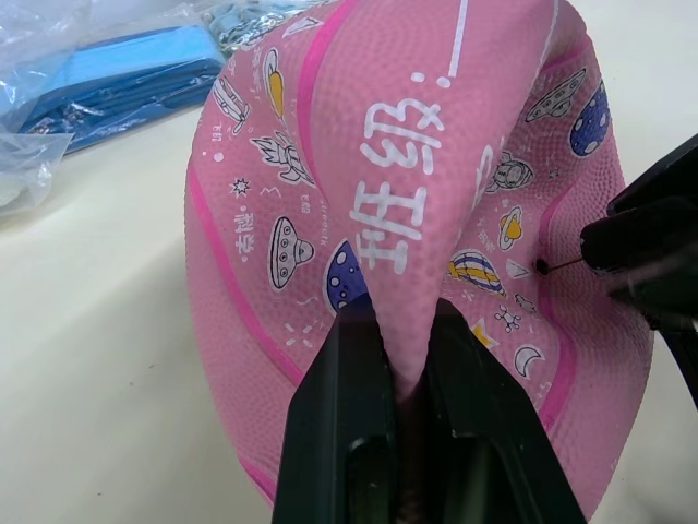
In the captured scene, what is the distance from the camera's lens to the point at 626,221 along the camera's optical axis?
0.367 ft

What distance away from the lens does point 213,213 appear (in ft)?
0.430

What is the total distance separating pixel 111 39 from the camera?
1.408 feet

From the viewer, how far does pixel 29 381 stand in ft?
0.754

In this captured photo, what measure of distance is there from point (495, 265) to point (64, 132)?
39.9cm

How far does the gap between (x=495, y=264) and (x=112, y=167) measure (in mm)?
347

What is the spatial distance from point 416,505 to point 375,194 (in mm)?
48

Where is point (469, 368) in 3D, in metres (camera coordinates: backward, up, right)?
(-0.062, -0.015, 0.017)

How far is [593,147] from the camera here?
0.141 m

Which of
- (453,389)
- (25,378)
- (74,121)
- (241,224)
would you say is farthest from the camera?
(74,121)

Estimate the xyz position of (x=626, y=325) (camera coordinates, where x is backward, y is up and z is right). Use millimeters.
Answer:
(-124, -18, 81)

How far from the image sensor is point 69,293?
0.887 ft

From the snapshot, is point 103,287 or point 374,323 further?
point 103,287

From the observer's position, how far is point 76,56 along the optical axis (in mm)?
404

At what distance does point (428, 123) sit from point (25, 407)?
25.2 cm

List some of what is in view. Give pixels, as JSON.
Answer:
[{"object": "needle", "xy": [563, 264]}]

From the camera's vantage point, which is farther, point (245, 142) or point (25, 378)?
point (25, 378)

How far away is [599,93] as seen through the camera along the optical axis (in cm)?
13.4
